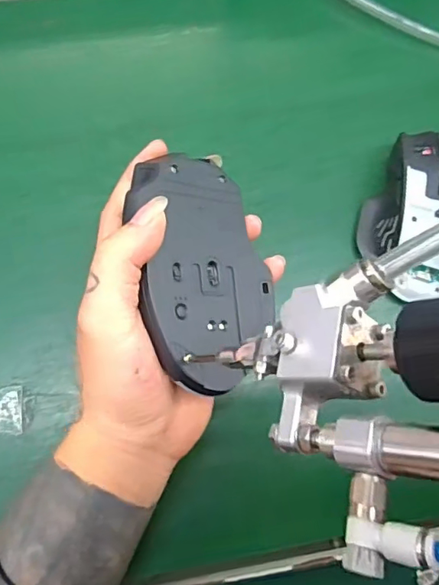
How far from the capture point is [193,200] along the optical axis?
0.254 m

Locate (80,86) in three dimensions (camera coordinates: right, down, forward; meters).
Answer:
(-0.104, -0.155, 0.373)

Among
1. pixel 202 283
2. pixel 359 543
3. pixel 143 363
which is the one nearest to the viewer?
pixel 359 543

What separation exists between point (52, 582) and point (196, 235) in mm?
163

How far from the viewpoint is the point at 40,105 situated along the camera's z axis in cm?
36.7

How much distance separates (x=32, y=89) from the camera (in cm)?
37.1

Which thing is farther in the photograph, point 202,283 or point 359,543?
point 202,283

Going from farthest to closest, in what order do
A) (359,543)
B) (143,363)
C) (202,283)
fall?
(202,283)
(143,363)
(359,543)

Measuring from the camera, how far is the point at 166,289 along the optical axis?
0.762 ft

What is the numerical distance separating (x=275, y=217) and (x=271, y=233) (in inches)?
0.58

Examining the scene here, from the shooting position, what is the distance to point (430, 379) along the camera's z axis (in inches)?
5.34

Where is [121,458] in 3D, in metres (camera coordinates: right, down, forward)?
(-0.043, 0.071, 0.232)

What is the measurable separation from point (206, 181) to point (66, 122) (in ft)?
0.532

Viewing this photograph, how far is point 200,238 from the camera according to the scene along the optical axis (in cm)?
25.2

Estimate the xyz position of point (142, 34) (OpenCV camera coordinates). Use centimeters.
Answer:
(-5.9, -19.9, 38.4)

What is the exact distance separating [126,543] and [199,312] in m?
0.111

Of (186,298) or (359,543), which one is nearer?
(359,543)

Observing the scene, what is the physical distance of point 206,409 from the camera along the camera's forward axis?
265mm

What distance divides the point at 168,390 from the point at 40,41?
30.2cm

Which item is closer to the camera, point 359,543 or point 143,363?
point 359,543

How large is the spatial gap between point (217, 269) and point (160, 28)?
0.236 m

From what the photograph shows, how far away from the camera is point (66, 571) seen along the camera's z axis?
0.230 m

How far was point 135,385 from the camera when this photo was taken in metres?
0.220
